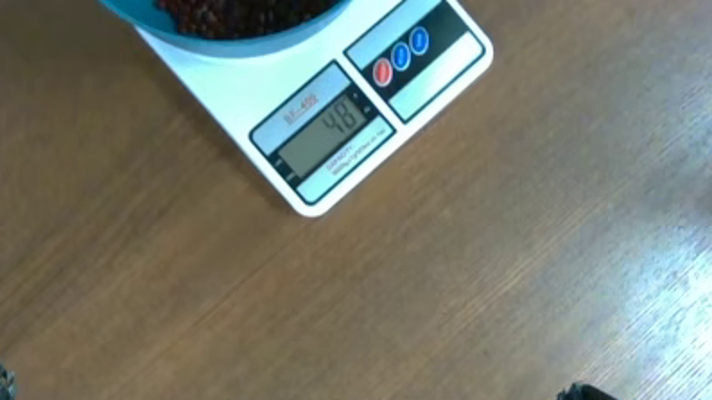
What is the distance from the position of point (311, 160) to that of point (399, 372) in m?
0.132

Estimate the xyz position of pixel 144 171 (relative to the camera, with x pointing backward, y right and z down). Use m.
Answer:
(-0.341, -0.128, -0.017)

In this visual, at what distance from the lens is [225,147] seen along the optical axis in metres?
0.347

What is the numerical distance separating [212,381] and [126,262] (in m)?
0.086

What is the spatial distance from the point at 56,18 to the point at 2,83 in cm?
5.2

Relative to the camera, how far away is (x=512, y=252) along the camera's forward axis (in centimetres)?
35.6

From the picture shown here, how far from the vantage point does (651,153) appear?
1.223 ft

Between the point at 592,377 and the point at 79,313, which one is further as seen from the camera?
the point at 592,377

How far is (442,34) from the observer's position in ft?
1.146

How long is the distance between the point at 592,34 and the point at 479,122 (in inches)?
3.62

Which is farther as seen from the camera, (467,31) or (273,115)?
(467,31)

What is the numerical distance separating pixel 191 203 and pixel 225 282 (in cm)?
5.1

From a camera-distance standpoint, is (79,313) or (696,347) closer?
(79,313)

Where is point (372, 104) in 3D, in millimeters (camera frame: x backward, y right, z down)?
(-341, 8, -55)

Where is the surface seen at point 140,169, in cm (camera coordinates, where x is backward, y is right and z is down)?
(-34.1, -13.0, -1.8)

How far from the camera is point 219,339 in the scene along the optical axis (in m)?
0.333

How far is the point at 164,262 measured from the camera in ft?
1.099

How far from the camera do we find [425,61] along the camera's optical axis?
13.67 inches

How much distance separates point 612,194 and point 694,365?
0.109 meters

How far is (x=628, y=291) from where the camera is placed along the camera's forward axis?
360mm

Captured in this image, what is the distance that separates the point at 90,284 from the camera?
32.9 cm
